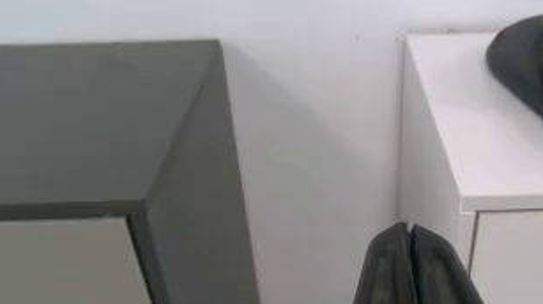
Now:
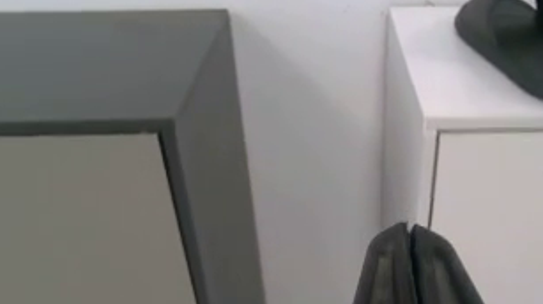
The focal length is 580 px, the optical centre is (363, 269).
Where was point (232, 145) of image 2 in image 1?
[228, 196]
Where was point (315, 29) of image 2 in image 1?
[322, 59]
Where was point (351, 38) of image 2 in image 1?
[363, 68]
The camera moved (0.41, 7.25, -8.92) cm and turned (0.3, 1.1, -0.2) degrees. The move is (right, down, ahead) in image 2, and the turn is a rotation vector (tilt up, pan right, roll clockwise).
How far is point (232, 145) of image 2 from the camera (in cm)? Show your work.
Match in image 1: (228, 196)
Lens distortion: small
With the camera's turn undone = (228, 196) rotated by (-0.3, -1.1, 0.2) degrees = (217, 198)
Disparity in y = 198 - 145 = 53 px
Pixels from centre = 198 - 269 = -71 px
Depth = (focal length × move down - pixels from centre × move ahead) / disparity = (580 × 7.25 - (-71) × (-8.92)) / 53 = (4205 - 633.32) / 53 = 3571.68 / 53 = 67.4 cm
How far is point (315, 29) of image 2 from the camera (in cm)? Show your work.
Match in image 1: (322, 59)
Lens distortion: small
With the camera's turn undone = (322, 59) rotated by (-0.3, -1.1, 0.2) degrees = (312, 62)
Disparity in y = 62 - 29 = 33 px
Pixels from centre = 62 - 269 = -207 px
Depth = (focal length × move down - pixels from centre × move ahead) / disparity = (580 × 7.25 - (-207) × (-8.92)) / 33 = (4205 - 1846.44) / 33 = 2358.56 / 33 = 71.5 cm
